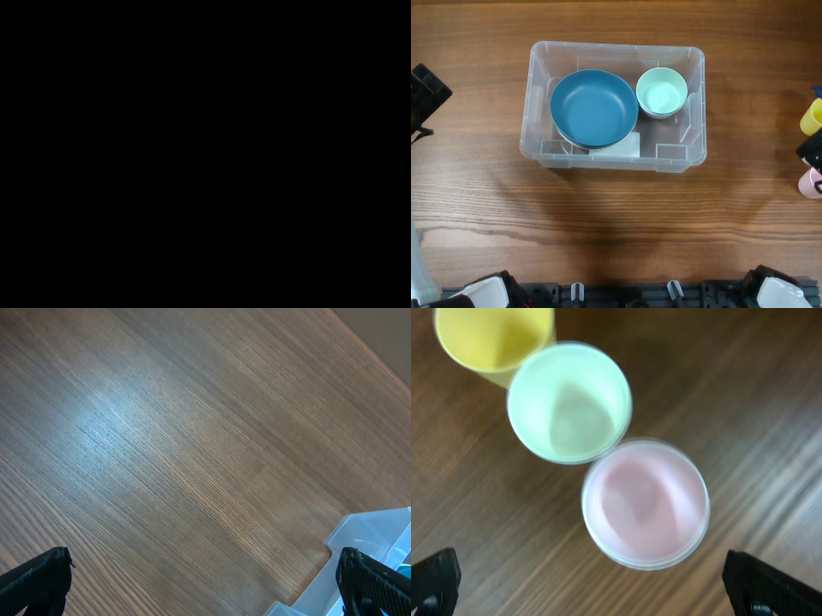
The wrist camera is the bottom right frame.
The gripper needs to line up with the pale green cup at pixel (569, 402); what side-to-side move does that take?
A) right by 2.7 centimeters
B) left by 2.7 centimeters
B)
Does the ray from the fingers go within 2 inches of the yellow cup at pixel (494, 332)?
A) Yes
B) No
B)
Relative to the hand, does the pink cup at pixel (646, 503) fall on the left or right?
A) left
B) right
B)
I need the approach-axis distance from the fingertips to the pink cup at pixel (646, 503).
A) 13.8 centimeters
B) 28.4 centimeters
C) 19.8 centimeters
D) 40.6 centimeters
A)
